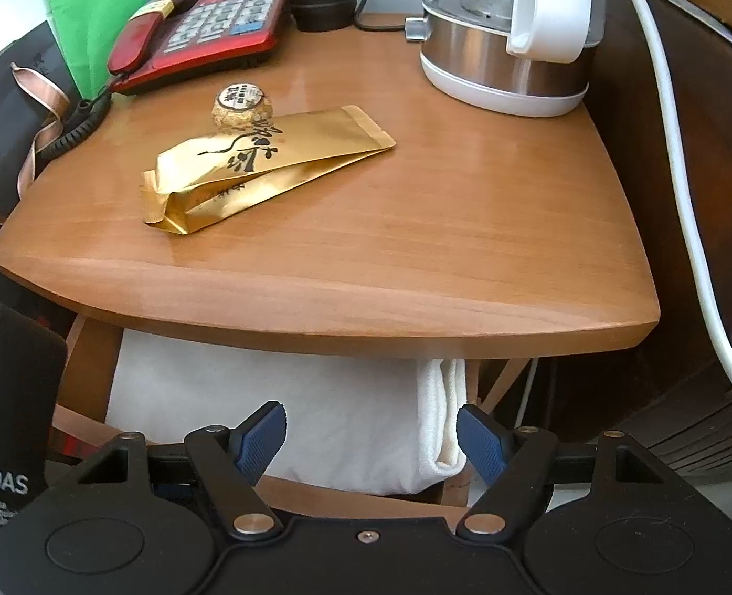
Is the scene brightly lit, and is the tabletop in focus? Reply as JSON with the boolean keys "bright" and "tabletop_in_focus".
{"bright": true, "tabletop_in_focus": true}
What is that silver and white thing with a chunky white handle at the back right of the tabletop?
It looks like a kettle with a shiny metal body and a white base.
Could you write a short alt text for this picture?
A robot gripper faces a wooden bedside table with tea packets on top and an open drawer holding a folded white cloth.
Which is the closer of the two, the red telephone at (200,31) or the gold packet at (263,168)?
gold packet
